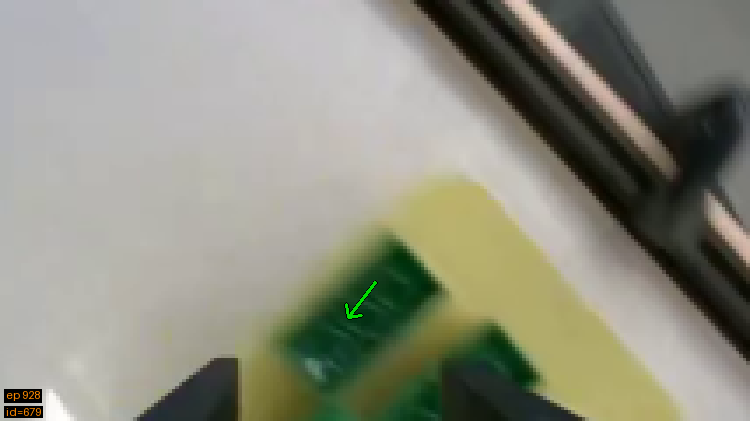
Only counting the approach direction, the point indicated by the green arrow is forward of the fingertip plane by 10 centimetres.
